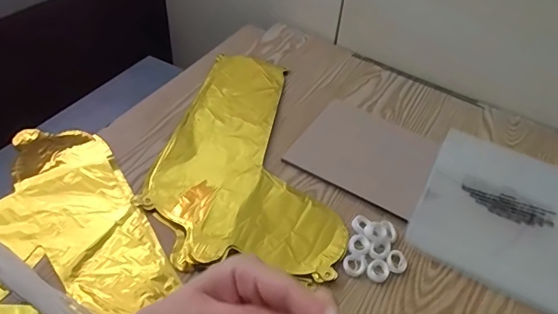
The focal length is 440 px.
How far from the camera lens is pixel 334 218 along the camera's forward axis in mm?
539

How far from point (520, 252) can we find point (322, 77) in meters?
0.407

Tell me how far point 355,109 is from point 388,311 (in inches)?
13.44

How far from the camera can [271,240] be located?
1.667ft

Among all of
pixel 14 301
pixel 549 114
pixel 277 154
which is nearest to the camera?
pixel 14 301

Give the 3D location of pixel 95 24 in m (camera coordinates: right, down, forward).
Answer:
(-0.414, -0.299, 0.983)

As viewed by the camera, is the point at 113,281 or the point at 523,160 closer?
the point at 113,281

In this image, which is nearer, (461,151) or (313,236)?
(313,236)

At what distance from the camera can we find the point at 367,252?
0.503 m

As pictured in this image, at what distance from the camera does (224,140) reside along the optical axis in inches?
24.41

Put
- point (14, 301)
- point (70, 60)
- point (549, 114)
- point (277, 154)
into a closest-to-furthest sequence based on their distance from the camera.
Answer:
point (14, 301)
point (277, 154)
point (549, 114)
point (70, 60)

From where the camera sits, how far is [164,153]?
1.928ft

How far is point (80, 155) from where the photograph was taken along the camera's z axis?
580 millimetres

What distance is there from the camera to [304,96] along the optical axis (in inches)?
28.07

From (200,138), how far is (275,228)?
181 millimetres

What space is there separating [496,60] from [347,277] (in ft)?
1.481

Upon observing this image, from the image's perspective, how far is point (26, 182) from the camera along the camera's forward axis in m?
0.550

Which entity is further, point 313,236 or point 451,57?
point 451,57

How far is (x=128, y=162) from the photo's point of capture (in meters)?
0.585

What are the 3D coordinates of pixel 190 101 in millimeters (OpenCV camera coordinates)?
(-137, -86, 678)

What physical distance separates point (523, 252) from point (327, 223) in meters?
0.235

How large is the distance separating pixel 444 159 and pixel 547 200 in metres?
0.138

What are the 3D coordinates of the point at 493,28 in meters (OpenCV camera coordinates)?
(0.336, -0.202, 0.684)
